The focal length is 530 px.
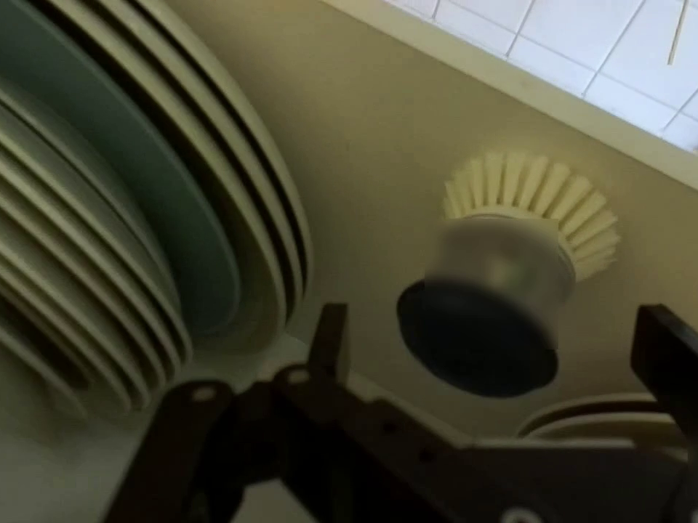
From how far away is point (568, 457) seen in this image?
0.09m

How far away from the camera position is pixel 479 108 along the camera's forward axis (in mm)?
200

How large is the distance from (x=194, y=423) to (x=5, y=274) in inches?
5.85

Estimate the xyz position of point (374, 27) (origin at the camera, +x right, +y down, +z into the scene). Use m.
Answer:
(0.010, -0.087, 0.199)

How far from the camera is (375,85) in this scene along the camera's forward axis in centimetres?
21.6

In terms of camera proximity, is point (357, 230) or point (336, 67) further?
point (357, 230)

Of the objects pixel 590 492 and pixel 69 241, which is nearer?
pixel 590 492

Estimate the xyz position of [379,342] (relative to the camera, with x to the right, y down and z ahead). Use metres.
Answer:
(0.021, 0.056, 0.365)

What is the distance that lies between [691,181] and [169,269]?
24.2 cm

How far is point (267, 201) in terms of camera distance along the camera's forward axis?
0.24m

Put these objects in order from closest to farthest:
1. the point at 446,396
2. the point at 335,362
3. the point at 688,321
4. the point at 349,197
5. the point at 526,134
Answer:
the point at 335,362, the point at 526,134, the point at 688,321, the point at 349,197, the point at 446,396

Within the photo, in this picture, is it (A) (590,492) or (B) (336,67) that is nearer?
(A) (590,492)

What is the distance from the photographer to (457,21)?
2.294 feet

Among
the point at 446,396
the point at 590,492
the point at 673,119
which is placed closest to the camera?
the point at 590,492

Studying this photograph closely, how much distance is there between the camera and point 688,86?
61.0cm

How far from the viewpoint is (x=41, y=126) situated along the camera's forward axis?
222 millimetres

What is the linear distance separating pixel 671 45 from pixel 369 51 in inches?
21.83

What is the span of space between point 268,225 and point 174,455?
0.546ft

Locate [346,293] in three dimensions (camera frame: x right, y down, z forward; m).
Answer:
(-0.001, 0.020, 0.337)

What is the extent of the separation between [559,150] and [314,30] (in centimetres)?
10.6

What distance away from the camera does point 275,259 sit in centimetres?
26.1

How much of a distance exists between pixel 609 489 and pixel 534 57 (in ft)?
2.30

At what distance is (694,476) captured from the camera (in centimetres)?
7.3
